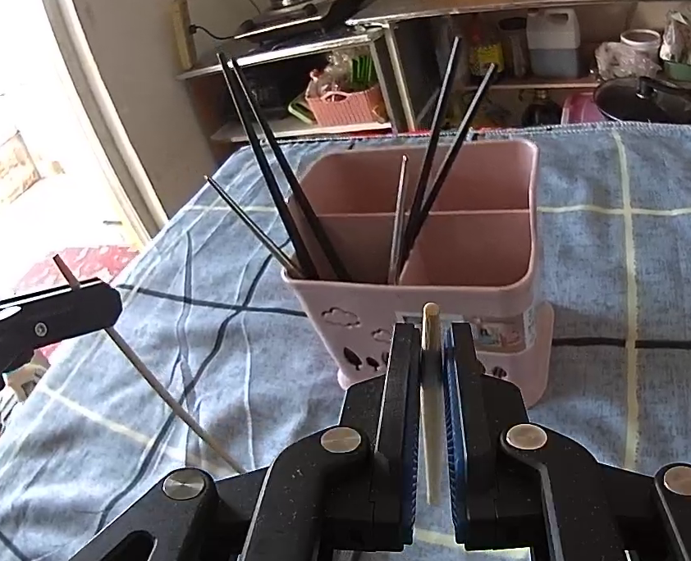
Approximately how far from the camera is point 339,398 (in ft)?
1.177

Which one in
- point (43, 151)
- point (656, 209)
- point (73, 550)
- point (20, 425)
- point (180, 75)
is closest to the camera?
point (73, 550)

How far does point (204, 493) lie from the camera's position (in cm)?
6.9

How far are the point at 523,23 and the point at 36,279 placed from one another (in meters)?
2.506

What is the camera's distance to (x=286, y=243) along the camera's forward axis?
0.528m

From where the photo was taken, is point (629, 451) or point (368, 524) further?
point (629, 451)

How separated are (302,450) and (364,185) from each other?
0.278 m

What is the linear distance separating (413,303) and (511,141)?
0.376ft

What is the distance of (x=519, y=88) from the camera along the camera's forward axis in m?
1.420

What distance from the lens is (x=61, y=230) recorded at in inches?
104.06

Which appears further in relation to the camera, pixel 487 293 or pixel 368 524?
pixel 487 293

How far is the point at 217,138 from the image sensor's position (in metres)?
1.685

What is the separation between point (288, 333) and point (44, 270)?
2.468 meters

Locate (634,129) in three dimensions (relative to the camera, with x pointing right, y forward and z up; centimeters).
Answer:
(32.0, 47.8, 16.3)

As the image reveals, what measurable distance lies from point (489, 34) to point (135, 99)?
1.122 meters

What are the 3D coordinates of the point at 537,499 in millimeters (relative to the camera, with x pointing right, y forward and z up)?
(26, 65, -33)

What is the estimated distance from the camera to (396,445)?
0.078 m

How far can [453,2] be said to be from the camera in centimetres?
112.4

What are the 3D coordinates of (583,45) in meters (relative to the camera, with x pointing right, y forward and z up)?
(0.727, 1.319, 0.724)

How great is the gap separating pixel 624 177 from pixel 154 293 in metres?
0.504

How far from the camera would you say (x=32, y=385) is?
1.197m

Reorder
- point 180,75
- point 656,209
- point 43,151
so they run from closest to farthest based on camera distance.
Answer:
point 656,209 → point 180,75 → point 43,151

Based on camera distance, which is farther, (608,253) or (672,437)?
(608,253)
